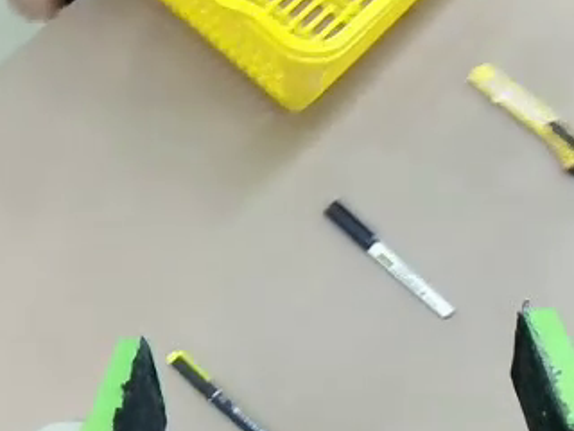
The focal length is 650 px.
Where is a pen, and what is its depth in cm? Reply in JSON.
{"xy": [348, 223], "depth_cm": 53.4}
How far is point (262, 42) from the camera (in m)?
0.443
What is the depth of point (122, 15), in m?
0.597
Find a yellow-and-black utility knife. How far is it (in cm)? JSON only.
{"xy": [503, 90], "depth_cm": 58.5}
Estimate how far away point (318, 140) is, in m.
0.566
